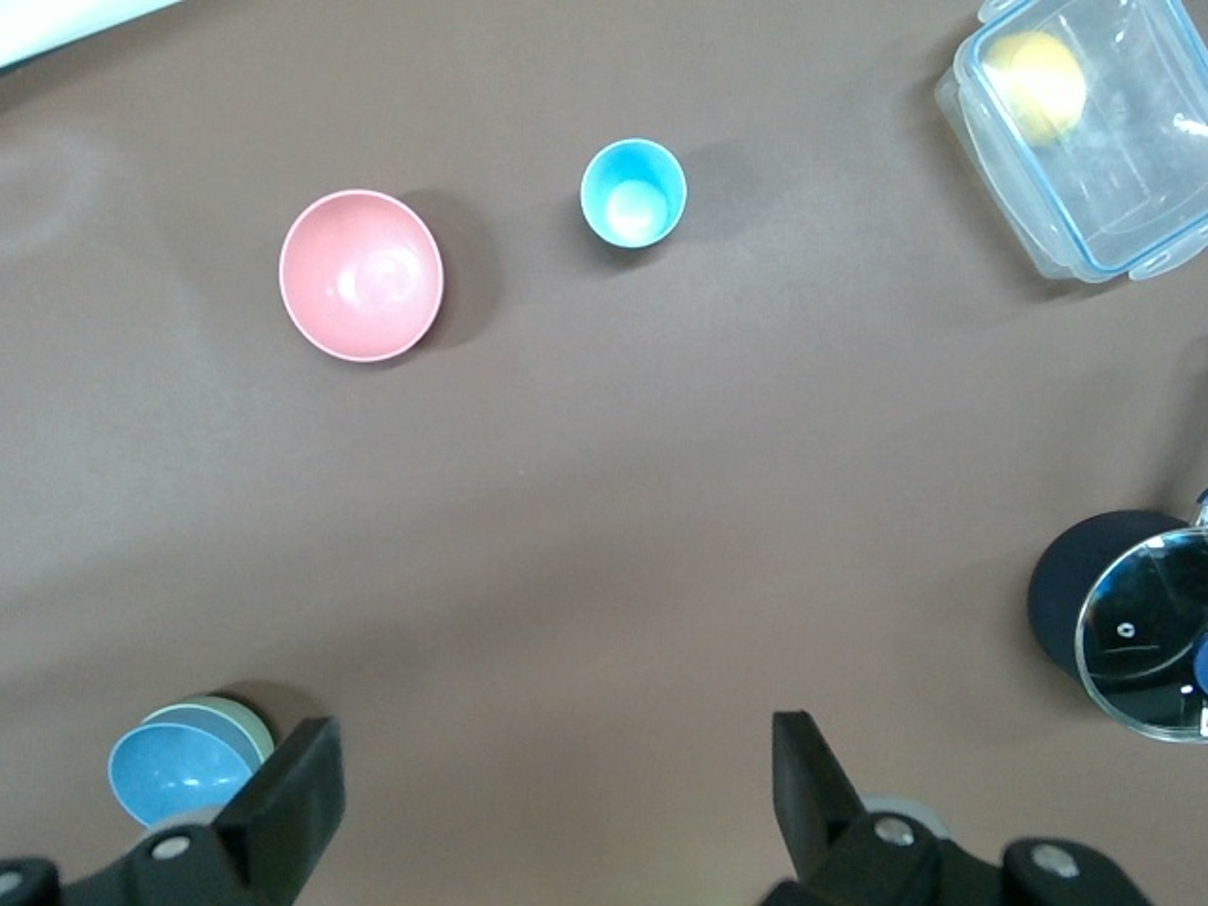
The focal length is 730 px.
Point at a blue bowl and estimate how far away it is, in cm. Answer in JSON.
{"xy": [635, 187], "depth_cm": 60.2}
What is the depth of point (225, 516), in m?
0.681
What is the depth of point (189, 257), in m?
0.645
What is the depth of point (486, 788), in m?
0.703
